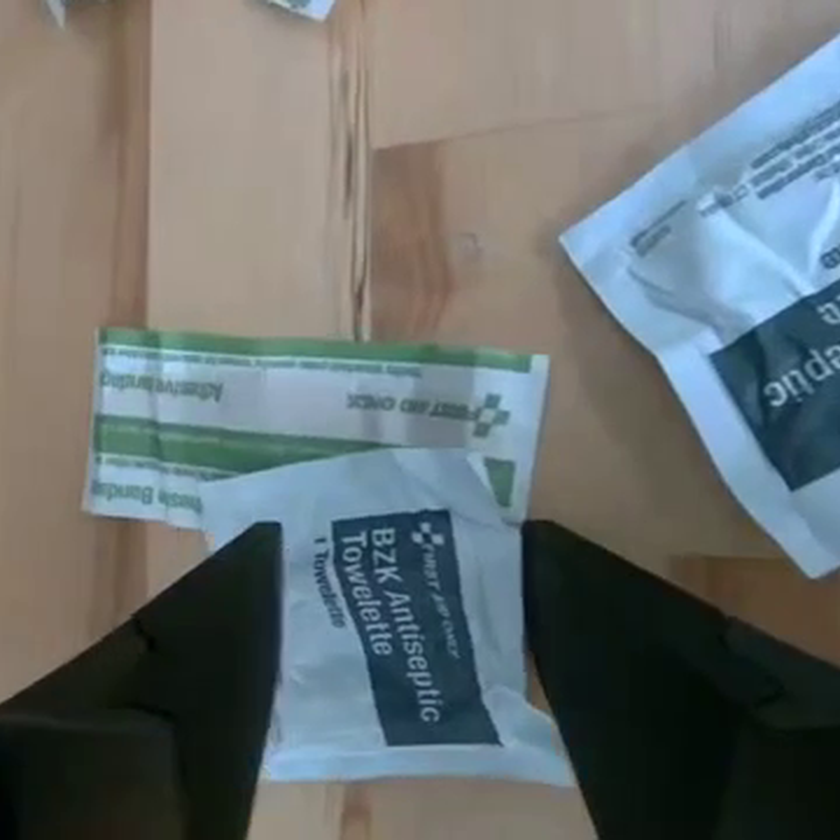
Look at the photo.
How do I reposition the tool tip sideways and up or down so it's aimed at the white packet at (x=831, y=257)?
Right by 0.051 meters, up by 0.042 meters
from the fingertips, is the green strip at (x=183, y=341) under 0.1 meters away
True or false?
True
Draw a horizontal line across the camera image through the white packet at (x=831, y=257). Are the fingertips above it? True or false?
False
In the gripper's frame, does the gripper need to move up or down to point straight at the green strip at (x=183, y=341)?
Up
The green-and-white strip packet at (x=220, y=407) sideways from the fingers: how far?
Left by 0.031 meters
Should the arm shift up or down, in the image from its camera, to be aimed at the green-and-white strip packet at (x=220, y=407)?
Up
